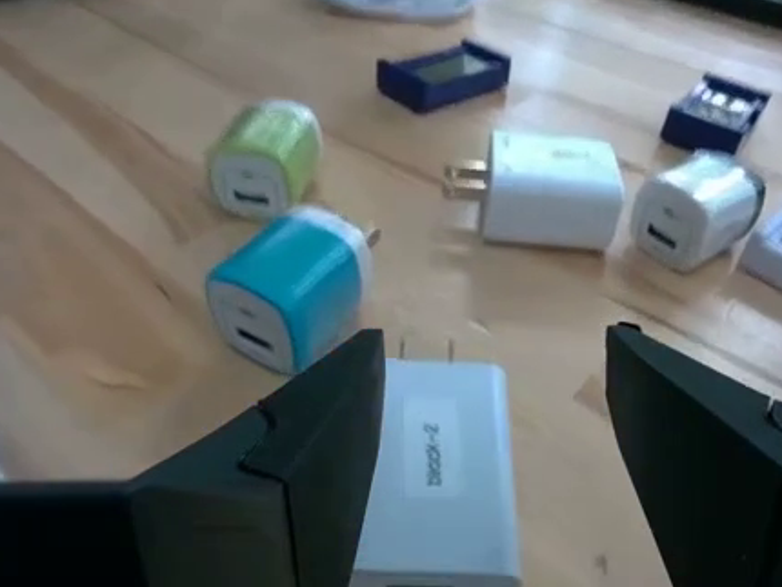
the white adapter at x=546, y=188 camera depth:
8 inches
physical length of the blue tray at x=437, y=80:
3 inches
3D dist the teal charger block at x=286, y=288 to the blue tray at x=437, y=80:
7 inches
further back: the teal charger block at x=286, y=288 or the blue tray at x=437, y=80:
the blue tray
